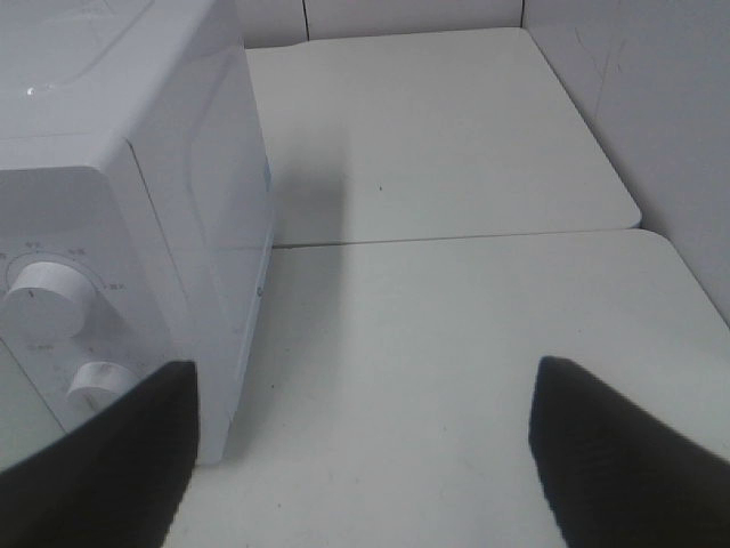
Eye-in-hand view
- Tell me the distance from the viewpoint to the wall @ (662, 90).
- ~22.1 in.
- Along the viewing direction, how far away is pixel (7, 292)?
- ~11.5 in.
- Tell me the distance between the camera and pixel (78, 85).
- ~12.5 in.
- Is pixel (671, 472) set back farther from the camera than pixel (580, 265)?
- No.
